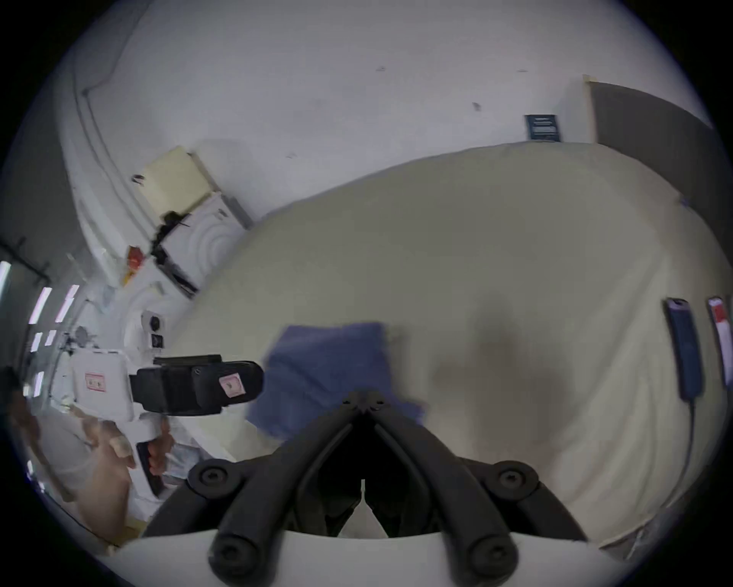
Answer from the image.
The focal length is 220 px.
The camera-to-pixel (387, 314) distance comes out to 313 mm.
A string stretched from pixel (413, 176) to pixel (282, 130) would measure 797 mm.
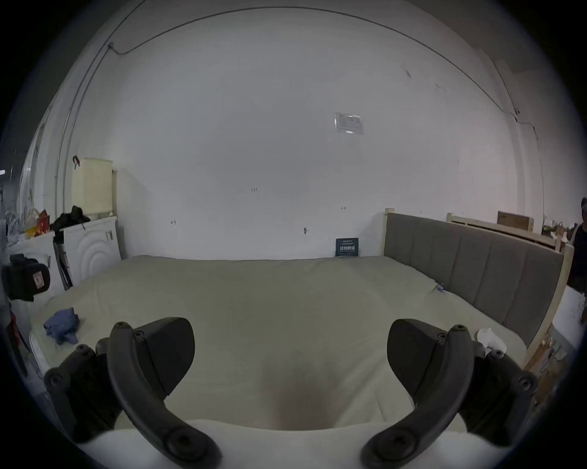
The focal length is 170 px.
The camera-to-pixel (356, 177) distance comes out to 1137 mm.
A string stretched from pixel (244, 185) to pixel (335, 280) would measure 815 mm.
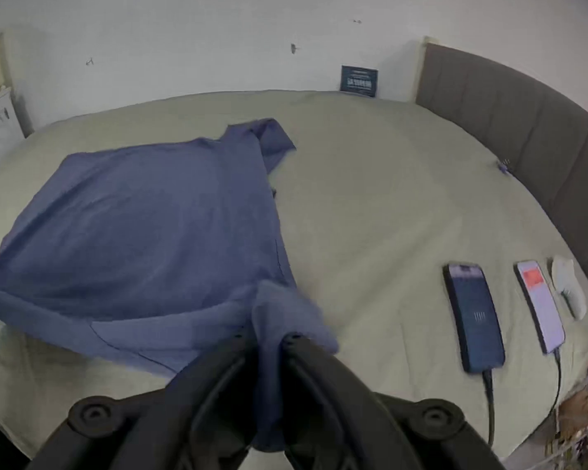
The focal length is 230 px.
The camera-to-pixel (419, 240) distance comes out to 307 mm.
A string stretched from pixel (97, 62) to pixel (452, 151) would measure 1444 mm.
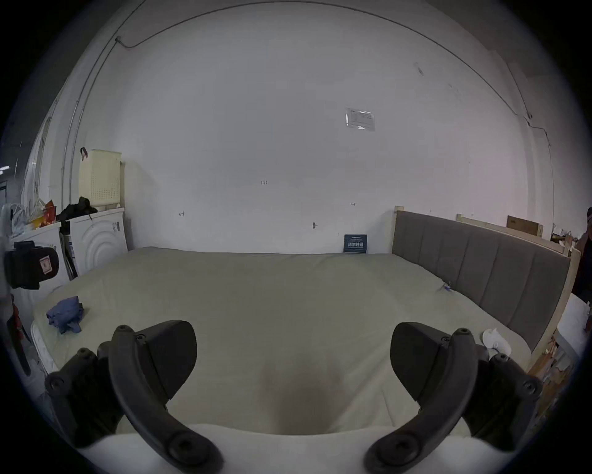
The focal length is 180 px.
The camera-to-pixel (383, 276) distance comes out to 760 mm.
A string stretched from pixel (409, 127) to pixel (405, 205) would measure 660 mm.
